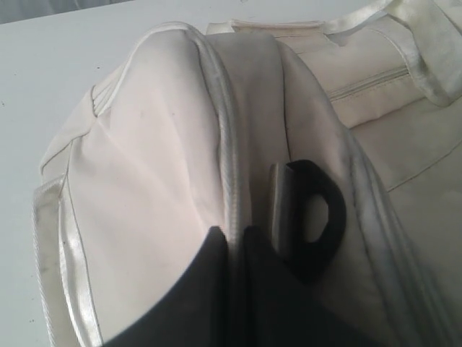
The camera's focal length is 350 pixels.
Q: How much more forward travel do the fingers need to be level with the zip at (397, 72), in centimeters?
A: 25.6cm.
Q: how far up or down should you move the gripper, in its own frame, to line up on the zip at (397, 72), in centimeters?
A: 2.6cm up.
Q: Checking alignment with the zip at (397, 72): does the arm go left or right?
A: Right.
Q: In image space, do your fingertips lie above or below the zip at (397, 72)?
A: Below.
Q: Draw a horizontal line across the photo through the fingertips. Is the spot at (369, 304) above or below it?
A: Below.
